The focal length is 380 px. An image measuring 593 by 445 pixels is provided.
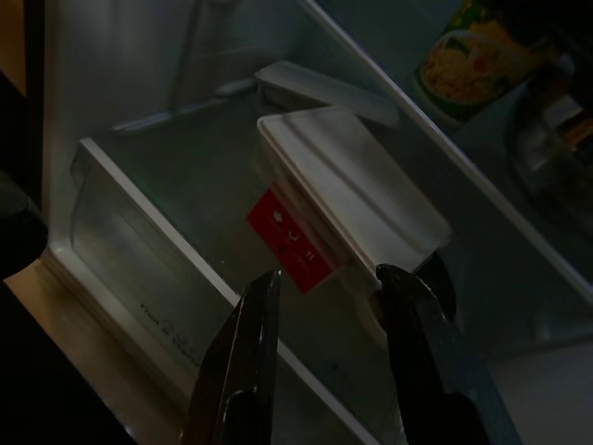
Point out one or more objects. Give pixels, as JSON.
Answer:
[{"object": "drawer", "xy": [168, 251]}]

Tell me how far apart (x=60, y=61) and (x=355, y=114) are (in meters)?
0.305

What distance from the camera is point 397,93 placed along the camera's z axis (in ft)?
0.890

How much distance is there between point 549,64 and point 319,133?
0.191m

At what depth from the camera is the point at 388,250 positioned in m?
0.318

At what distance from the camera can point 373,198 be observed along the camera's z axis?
13.66 inches

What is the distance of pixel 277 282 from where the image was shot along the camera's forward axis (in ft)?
0.343

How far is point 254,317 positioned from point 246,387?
1.8 cm

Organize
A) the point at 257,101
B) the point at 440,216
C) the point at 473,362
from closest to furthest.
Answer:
the point at 473,362 < the point at 440,216 < the point at 257,101

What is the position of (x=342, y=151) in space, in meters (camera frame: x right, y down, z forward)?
(0.045, -0.065, 0.369)

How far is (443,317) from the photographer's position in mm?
83

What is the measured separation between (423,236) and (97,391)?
48.4cm

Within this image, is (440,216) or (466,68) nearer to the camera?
(466,68)

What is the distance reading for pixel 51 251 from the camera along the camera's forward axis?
504 millimetres

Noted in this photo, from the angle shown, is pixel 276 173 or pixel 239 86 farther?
pixel 239 86

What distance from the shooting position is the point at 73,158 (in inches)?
16.04

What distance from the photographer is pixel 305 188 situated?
0.320 meters

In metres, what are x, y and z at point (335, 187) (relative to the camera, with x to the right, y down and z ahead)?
(0.035, -0.026, 0.334)
